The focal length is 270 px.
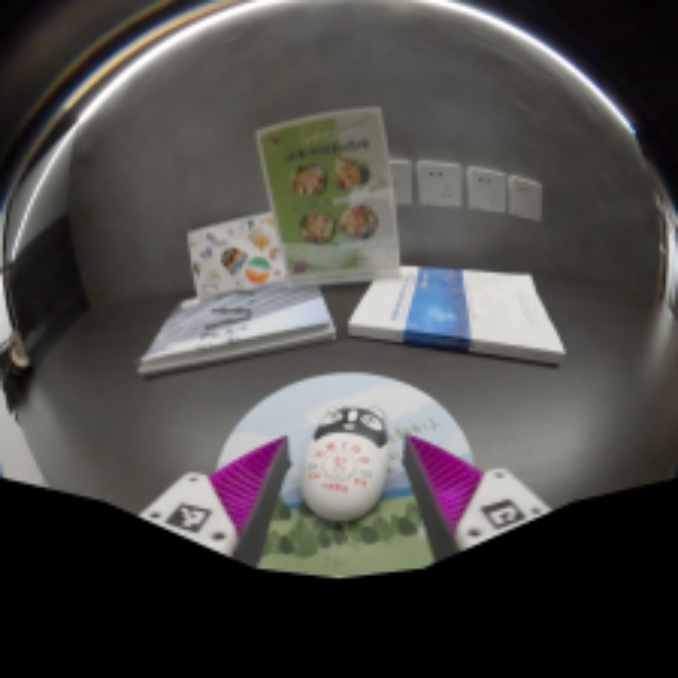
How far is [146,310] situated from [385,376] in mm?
623

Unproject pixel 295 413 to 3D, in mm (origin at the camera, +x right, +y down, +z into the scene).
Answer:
(-44, 74, 251)

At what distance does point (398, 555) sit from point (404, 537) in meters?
0.015

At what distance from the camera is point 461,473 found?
0.100 metres

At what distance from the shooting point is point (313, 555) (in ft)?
0.438

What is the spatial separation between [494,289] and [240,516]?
45.9 centimetres

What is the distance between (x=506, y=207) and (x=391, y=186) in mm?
269

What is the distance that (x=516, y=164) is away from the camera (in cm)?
36.1

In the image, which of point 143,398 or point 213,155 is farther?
point 213,155

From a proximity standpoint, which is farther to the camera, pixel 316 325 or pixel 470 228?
pixel 470 228

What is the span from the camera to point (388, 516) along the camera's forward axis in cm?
15.6

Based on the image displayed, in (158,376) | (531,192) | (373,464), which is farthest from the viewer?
(531,192)

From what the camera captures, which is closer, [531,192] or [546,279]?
[531,192]

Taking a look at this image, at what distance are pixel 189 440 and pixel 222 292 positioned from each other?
0.375 metres

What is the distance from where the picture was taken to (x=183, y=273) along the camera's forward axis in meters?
0.587

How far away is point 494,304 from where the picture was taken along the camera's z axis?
351 mm

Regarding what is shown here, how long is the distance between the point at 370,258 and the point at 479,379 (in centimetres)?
28.8

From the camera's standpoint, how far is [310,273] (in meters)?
0.486

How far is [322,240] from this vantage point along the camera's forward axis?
17.61 inches

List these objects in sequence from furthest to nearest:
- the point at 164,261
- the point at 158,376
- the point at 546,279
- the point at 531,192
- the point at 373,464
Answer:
the point at 164,261 > the point at 546,279 > the point at 531,192 > the point at 158,376 > the point at 373,464

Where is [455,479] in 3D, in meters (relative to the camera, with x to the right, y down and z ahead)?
(0.052, 0.063, 0.097)

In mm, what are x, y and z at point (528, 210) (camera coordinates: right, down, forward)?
(408, -276, 408)

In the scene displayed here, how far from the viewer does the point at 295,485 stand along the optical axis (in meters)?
0.185
